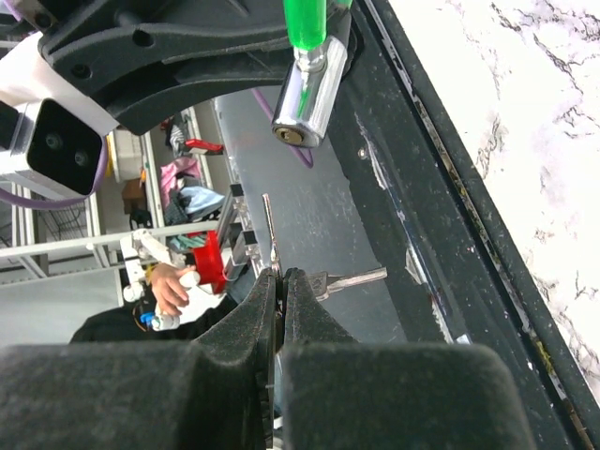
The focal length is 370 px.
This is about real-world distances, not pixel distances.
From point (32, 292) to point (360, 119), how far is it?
2.479m

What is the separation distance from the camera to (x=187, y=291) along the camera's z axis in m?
1.041

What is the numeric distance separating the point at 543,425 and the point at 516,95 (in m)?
0.223

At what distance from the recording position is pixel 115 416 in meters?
0.029

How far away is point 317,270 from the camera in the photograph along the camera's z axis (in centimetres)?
53.2

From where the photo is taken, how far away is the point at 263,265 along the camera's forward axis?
77.1 centimetres

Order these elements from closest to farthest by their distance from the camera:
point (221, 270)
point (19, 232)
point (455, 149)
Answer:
point (455, 149) → point (221, 270) → point (19, 232)

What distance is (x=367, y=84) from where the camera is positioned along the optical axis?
36.9cm

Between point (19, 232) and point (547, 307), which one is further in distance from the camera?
point (19, 232)

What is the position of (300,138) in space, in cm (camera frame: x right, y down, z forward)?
(-0.1, -3.4, 14.1)

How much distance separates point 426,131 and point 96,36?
25.3cm

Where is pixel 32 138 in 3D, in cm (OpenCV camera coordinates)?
(-13.1, -4.3, 17.6)

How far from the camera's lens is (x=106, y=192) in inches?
86.64

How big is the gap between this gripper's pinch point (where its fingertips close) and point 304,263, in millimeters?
425

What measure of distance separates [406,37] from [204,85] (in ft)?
0.693

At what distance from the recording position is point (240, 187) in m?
0.830

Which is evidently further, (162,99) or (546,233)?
(546,233)

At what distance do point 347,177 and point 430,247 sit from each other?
0.454 feet

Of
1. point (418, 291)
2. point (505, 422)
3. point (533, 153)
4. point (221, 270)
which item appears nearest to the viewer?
point (505, 422)

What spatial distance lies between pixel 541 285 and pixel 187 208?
1944 millimetres

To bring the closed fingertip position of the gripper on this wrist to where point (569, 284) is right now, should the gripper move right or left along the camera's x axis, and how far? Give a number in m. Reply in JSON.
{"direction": "right", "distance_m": 0.167}

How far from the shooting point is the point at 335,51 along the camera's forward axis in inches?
5.49

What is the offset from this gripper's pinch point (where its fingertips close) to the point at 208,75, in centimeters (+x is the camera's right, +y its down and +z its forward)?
(-3.9, -9.2, 2.5)

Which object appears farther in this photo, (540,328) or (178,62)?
(540,328)

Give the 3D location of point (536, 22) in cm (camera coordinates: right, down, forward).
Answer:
(13.7, -12.1, 21.3)

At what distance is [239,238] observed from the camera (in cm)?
81.1

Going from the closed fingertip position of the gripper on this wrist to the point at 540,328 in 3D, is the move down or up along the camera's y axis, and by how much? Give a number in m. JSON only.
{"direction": "down", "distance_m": 0.049}
